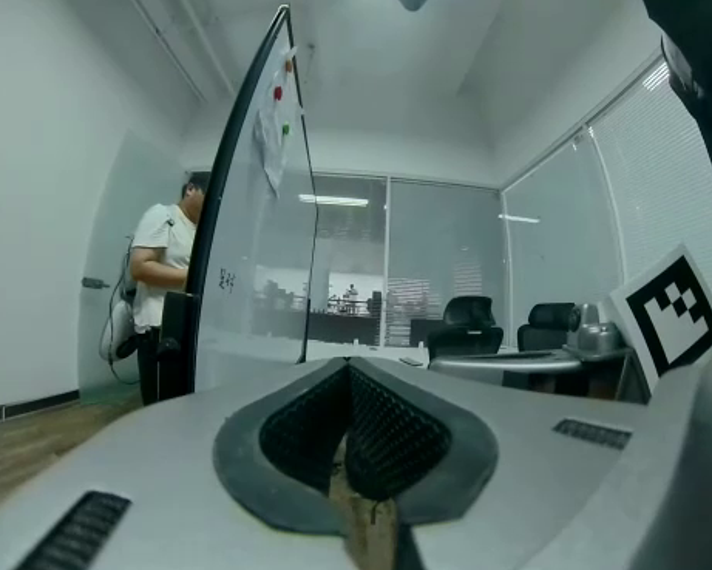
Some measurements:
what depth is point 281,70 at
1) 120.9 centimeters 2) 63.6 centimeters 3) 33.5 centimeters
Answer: 3
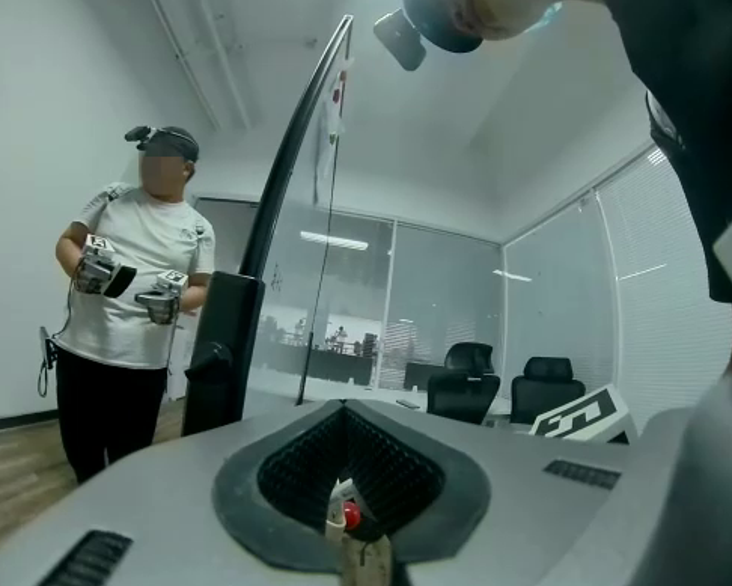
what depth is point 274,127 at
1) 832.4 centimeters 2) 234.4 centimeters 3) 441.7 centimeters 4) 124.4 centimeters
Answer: 2
